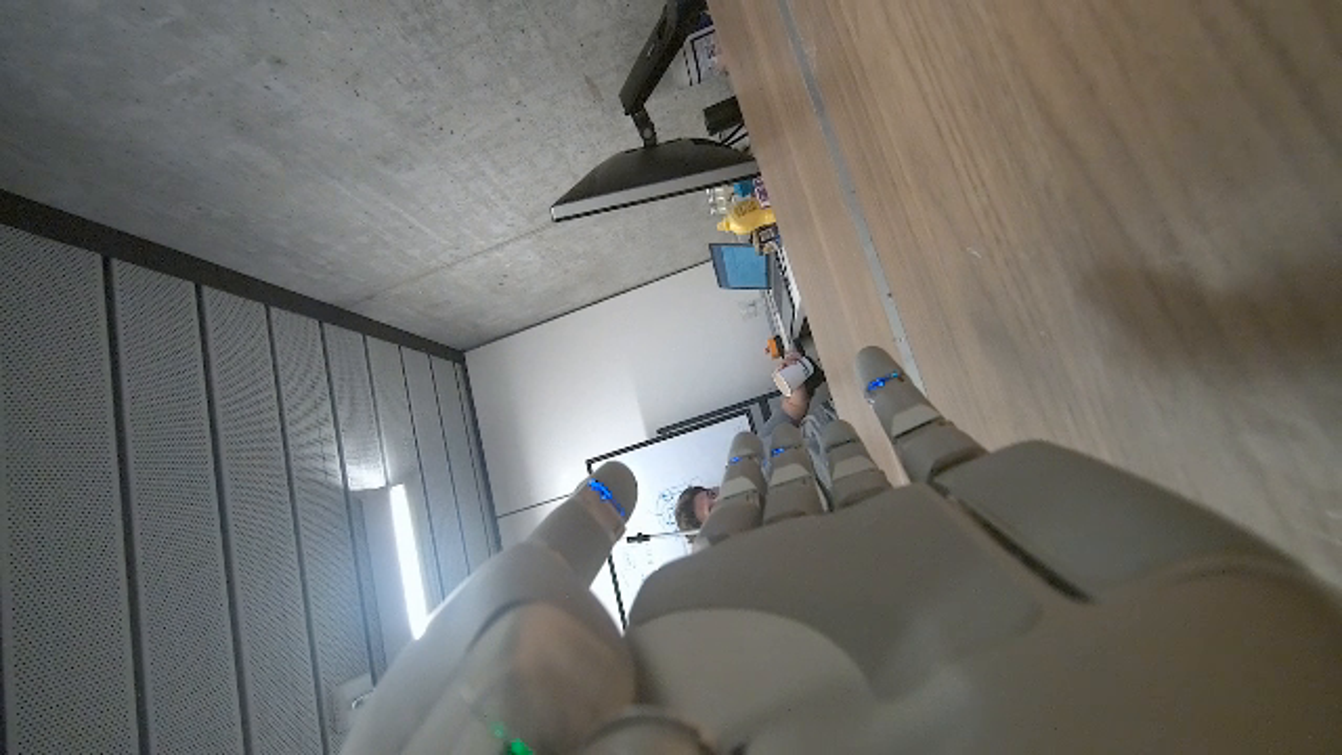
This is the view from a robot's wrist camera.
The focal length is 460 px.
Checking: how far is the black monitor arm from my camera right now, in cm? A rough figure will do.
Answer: 89
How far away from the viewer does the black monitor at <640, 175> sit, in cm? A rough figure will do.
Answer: 86
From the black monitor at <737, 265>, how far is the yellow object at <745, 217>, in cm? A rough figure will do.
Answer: 38
